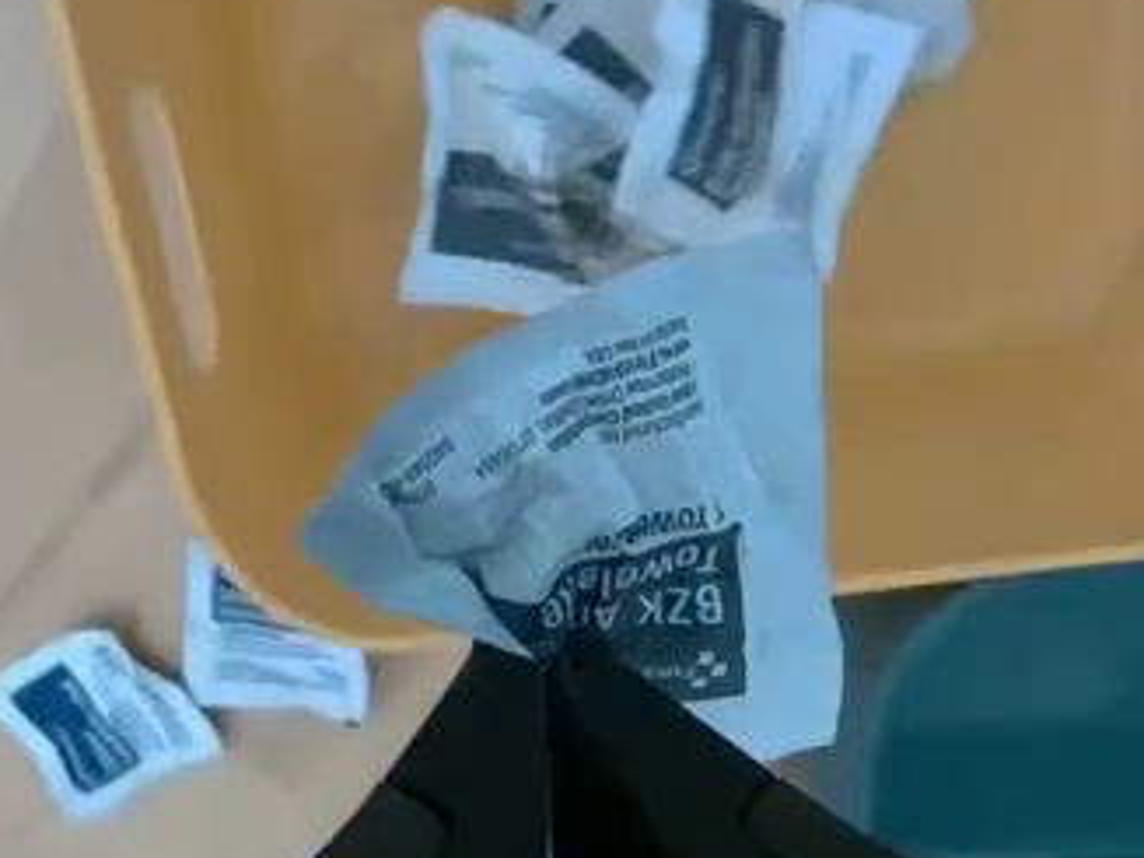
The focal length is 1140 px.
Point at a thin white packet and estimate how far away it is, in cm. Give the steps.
Location: (771, 103)
Edges: (659, 75), (873, 152)
Span in pixels = √((873 - 659)² + (152 - 75)²) = 227 px
True span ≈ 4.3 cm
Distance from the camera = focal length × true span / span in pixels = 1140 × 4.3 / 227 = 21.6 cm
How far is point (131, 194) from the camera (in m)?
0.168
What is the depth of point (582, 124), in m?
0.208
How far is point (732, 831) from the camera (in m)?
0.067
